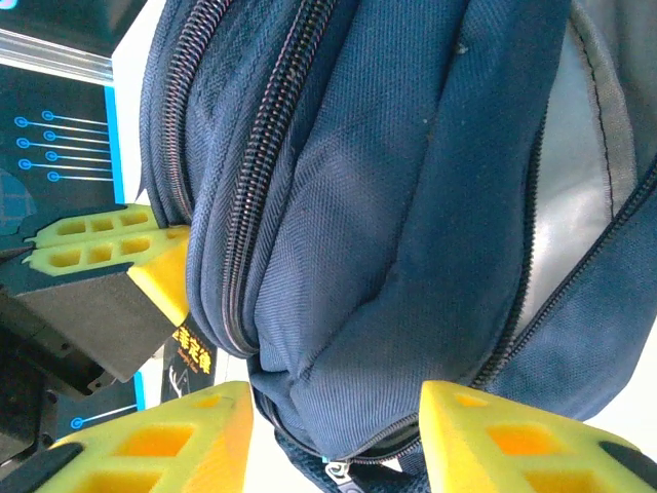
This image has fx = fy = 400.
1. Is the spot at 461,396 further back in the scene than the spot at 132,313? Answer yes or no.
No.
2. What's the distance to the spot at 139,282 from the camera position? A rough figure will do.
143 millimeters.
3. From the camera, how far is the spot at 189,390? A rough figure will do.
524 millimeters.
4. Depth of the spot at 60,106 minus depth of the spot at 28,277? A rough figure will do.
589 millimeters.
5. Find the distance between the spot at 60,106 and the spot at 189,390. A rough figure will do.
577 millimeters.
